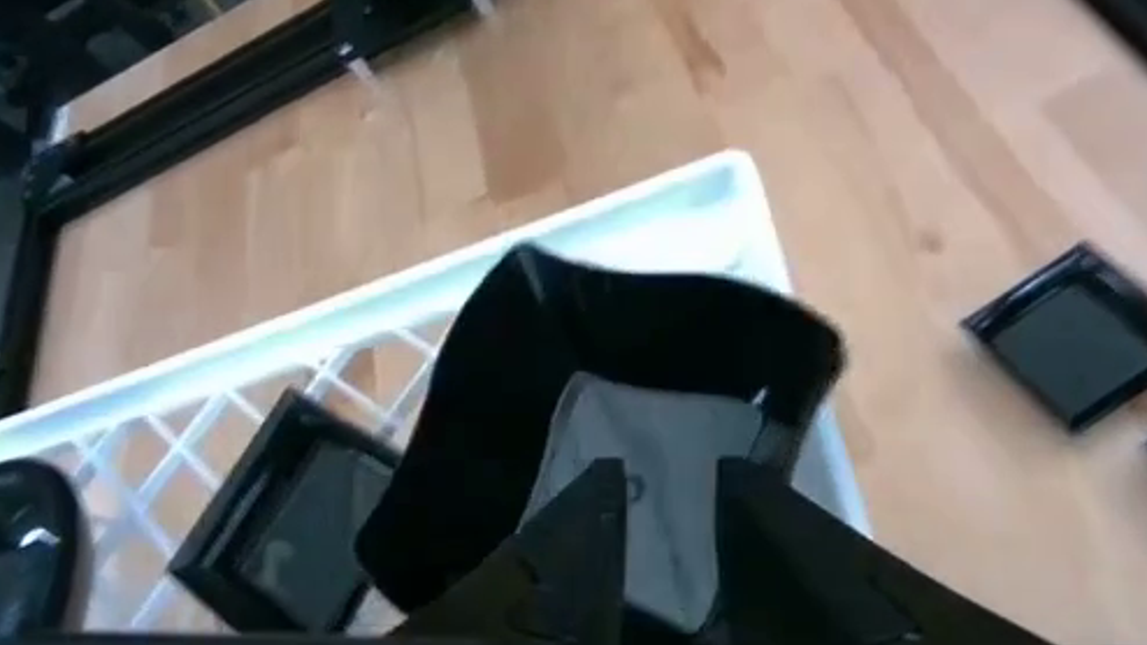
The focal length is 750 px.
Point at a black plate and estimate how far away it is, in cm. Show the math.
Location: (1087, 342)
Edges: (1017, 380), (1146, 294)
Apparent size = √((1146 − 1017)² + (380 − 294)²) = 155 px
True size ≈ 6.1 cm
Distance from the camera = focal length × true size ÷ apparent size = 750 × 6.1 ÷ 155 = 29.5 cm
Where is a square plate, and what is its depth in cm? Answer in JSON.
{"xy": [265, 567], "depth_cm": 21.1}
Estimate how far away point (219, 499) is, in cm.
22.0
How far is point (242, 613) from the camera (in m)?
0.207
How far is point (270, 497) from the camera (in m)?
0.221
